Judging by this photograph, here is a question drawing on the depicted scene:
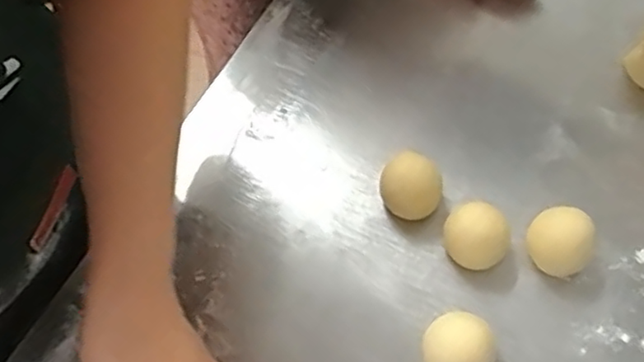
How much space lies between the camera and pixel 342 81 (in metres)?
0.562

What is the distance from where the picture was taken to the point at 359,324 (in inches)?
18.01

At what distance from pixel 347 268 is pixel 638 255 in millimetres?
226

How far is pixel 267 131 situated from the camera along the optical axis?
53.5cm

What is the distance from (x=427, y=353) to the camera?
42.3cm

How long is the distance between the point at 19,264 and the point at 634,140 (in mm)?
488

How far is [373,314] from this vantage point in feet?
1.508

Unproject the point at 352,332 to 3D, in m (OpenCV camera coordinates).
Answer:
(0.023, 0.111, 0.455)

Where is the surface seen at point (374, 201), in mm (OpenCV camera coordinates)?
(44, 16, 498)

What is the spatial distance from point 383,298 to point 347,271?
0.035 meters

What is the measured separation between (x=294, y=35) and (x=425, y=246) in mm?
243

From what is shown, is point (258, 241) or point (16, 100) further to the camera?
point (258, 241)

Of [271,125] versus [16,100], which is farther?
[271,125]

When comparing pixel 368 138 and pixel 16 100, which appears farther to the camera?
pixel 368 138

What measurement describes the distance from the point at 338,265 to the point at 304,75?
186mm

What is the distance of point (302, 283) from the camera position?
475mm

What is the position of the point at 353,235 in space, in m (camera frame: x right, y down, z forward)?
(0.026, 0.043, 0.486)

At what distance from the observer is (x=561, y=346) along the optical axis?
17.21 inches

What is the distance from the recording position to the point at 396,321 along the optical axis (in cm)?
45.6

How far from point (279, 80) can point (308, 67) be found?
0.030 meters

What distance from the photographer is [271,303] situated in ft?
1.544
